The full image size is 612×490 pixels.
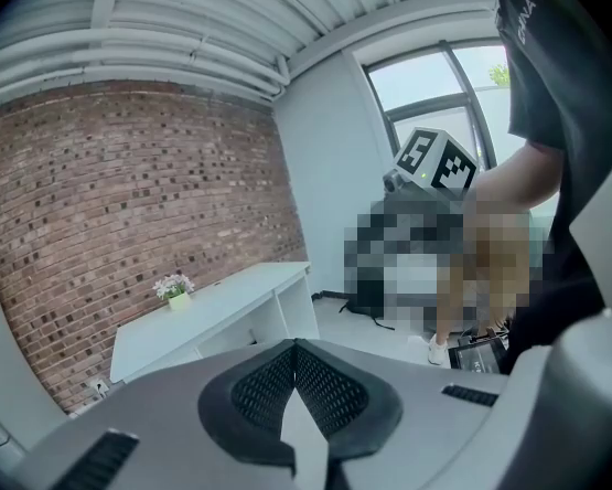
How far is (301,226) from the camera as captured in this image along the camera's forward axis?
2121 mm

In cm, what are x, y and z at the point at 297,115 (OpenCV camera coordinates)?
(-8.6, -154.6, 171.6)

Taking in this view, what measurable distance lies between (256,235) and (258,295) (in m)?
0.85

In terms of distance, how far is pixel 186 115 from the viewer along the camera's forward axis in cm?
102.5

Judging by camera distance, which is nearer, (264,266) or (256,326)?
(256,326)

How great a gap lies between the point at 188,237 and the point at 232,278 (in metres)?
0.46

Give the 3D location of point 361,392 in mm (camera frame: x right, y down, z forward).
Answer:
(24, 60, 53)

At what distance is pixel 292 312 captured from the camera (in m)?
1.27

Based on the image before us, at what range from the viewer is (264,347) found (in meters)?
0.09

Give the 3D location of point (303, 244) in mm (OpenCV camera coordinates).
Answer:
(-28, -8, 2137)

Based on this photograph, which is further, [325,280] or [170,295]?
[325,280]

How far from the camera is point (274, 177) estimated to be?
1.80m

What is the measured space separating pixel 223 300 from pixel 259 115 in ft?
6.68

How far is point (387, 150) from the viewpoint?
4.483 ft

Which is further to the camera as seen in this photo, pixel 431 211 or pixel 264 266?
pixel 264 266

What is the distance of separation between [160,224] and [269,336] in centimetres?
114.8

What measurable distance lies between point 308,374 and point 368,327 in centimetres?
161.2

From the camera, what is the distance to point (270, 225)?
172.4 centimetres

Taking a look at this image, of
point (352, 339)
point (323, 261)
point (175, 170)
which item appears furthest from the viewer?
point (323, 261)

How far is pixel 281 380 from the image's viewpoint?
3.21 inches

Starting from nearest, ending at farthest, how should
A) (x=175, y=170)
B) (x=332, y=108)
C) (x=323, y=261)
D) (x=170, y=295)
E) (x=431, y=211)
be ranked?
(x=431, y=211) < (x=170, y=295) < (x=175, y=170) < (x=332, y=108) < (x=323, y=261)

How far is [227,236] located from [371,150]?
60.61 inches

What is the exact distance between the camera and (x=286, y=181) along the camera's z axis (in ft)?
6.40
